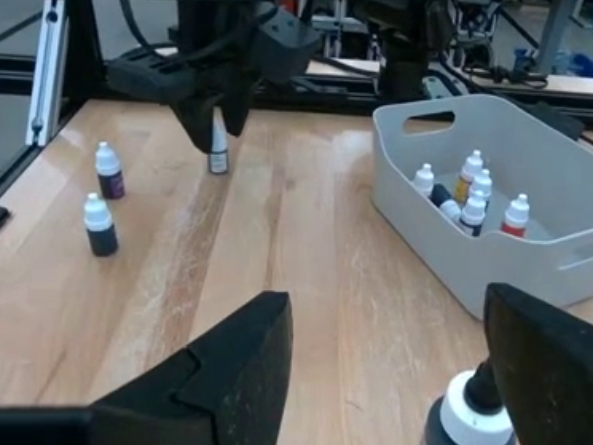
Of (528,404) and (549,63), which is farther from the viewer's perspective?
(549,63)

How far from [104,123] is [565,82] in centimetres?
61.7

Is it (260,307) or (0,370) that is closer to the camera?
(260,307)

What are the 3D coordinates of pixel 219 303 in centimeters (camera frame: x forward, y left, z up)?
(35.4, 5.1, -5.5)

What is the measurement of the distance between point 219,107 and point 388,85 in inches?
8.09

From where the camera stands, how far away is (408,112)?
1.396 ft

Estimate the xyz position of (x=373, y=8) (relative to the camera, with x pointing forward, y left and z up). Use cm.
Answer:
(53.5, -8.2, 22.6)

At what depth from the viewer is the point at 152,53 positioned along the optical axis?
0.37 metres

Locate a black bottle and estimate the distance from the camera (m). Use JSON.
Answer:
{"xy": [463, 439], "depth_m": 0.186}

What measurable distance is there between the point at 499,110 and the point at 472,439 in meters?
0.34

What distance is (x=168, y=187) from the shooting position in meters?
0.47

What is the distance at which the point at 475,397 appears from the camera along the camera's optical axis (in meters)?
0.18

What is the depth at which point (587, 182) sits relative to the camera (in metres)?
0.38

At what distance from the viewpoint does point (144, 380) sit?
0.215ft

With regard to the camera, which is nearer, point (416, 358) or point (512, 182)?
point (416, 358)

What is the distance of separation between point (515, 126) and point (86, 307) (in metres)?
0.37

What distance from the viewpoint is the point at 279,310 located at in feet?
0.29

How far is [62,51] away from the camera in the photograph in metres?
0.54
